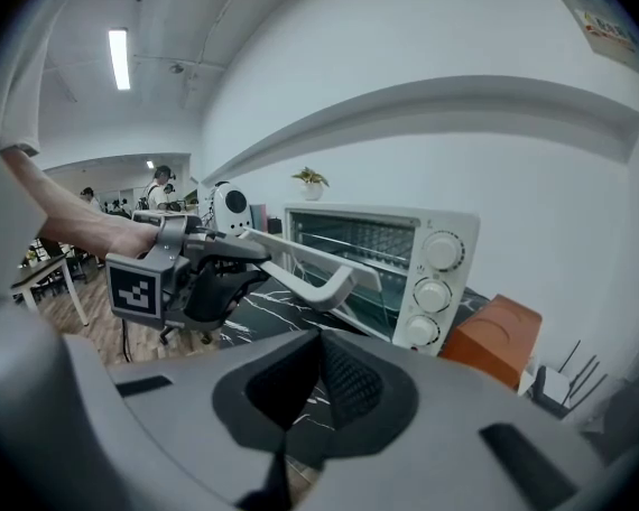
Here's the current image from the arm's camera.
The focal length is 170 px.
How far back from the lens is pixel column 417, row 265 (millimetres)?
~216 mm
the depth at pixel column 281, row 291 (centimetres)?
~52.0 cm
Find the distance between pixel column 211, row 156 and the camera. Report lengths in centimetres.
~217.1 cm
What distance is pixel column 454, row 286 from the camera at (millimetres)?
~182 mm
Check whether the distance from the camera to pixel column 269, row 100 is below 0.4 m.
no
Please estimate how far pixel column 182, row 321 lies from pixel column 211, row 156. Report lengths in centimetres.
~303.6 cm
